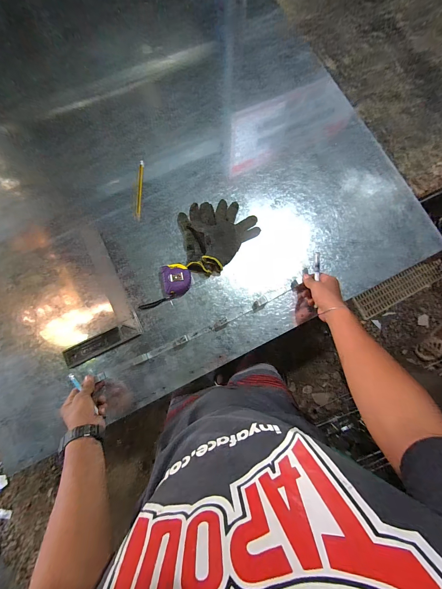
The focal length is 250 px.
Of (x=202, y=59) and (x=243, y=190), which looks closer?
(x=243, y=190)

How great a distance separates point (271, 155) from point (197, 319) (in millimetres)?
503

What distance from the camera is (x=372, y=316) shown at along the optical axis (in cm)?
139.5

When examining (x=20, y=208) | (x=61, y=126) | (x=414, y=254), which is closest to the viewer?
(x=414, y=254)

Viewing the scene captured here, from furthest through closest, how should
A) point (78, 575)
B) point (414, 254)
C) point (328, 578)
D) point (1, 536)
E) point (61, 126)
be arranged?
point (1, 536), point (61, 126), point (414, 254), point (78, 575), point (328, 578)

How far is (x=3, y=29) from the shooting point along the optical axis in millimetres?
1141

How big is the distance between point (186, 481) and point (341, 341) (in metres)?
0.335

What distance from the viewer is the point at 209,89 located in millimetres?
1388

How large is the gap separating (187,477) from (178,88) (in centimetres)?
178.5

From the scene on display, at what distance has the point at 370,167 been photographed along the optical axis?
692mm

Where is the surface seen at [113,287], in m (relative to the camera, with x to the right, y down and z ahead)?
(-0.265, -0.018, 0.614)

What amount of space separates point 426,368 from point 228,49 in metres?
1.923

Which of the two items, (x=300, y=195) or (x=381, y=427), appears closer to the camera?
(x=381, y=427)

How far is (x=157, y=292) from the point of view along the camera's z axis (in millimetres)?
622

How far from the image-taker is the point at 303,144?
0.699m

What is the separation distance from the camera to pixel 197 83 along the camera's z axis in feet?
4.510

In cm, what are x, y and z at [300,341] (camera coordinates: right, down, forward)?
(43.4, 25.7, 135.8)

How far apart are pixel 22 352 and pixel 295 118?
953 millimetres

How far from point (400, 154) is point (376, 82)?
0.238 meters

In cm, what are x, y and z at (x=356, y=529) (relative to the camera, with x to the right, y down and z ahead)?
(10.4, 17.9, 18.9)

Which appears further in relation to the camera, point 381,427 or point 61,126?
point 61,126

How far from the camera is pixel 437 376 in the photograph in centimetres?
125.1

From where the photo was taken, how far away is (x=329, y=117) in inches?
27.97
